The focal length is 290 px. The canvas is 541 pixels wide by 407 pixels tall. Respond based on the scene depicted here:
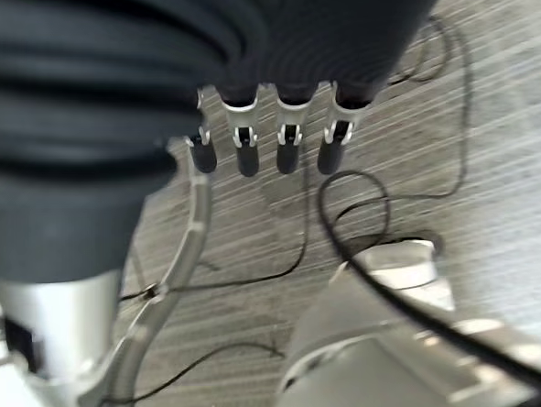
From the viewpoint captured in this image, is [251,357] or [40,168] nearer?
[40,168]

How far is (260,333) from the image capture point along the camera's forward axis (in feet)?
2.165

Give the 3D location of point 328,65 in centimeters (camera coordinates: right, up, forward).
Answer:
(1.5, 3.5, 7.7)

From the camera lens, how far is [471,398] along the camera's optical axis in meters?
0.138

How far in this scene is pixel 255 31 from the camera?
0.064 meters

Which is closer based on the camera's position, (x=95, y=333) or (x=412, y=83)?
(x=95, y=333)

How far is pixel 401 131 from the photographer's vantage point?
22.69 inches

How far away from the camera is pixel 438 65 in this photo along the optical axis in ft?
1.824

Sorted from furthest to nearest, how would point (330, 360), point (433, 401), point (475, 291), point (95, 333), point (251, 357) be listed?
point (251, 357)
point (475, 291)
point (330, 360)
point (433, 401)
point (95, 333)

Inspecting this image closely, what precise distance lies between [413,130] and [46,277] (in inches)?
24.47

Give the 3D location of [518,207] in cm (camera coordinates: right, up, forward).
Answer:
(43.8, -0.8, 53.3)

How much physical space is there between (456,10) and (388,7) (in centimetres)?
64.4

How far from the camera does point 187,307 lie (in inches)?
27.86

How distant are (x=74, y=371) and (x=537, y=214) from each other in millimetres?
689

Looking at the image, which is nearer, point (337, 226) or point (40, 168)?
point (40, 168)

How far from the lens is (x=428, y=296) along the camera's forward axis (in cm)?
33.2

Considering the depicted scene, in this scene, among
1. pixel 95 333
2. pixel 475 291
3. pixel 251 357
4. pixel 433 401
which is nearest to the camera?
pixel 95 333

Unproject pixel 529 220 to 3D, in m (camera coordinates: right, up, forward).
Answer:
(0.456, -0.031, 0.530)

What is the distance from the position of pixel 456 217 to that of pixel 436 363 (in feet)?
1.565

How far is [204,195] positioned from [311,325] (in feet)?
1.521

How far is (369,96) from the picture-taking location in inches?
4.65

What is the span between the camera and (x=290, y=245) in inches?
25.06

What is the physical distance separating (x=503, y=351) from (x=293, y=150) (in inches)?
5.44
